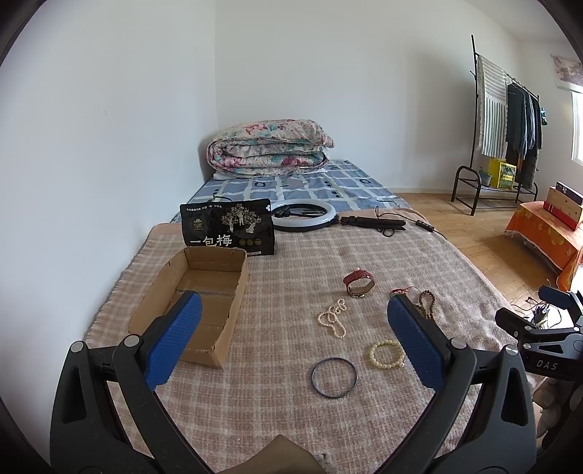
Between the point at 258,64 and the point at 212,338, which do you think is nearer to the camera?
the point at 212,338

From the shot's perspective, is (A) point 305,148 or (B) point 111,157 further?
(A) point 305,148

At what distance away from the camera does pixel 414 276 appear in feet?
1.527

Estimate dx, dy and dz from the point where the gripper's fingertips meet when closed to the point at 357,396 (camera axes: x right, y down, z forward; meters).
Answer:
(0.095, 0.205, 0.117)

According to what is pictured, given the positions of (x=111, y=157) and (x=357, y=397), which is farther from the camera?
(x=111, y=157)

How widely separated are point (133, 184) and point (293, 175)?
90.7cm

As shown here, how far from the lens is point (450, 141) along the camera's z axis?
169.5cm

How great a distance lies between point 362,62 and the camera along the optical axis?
138.2 cm

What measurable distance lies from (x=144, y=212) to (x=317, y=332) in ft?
2.143

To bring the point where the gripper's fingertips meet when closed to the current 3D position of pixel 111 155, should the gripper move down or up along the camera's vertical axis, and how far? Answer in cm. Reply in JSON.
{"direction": "up", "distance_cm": 23.7}

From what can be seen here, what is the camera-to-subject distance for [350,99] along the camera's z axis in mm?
1536

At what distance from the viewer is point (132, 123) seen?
0.515 metres

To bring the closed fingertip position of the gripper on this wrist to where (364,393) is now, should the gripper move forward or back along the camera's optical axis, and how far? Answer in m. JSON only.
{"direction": "forward", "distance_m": 0.119}

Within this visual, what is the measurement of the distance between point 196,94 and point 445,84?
7.011 ft

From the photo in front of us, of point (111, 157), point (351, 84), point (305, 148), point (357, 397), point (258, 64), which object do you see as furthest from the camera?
point (351, 84)

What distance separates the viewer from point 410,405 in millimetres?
216

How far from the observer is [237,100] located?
4.860 feet

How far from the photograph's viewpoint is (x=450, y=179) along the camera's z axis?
1.894 m

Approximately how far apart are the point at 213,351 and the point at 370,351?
243 mm

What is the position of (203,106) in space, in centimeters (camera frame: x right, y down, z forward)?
(-56.6, -78.1, 119.1)

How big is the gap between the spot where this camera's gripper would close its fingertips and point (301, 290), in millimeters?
338

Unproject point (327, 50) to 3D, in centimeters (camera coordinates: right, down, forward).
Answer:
(27.1, -140.5, 133.2)

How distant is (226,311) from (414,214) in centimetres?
73.9

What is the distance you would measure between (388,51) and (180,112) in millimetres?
1707

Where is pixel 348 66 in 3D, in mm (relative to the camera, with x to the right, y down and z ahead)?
(443, -1294, 1403)

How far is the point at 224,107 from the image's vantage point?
1.495 metres

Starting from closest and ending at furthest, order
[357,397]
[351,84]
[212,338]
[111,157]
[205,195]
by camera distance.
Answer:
[357,397]
[212,338]
[111,157]
[205,195]
[351,84]
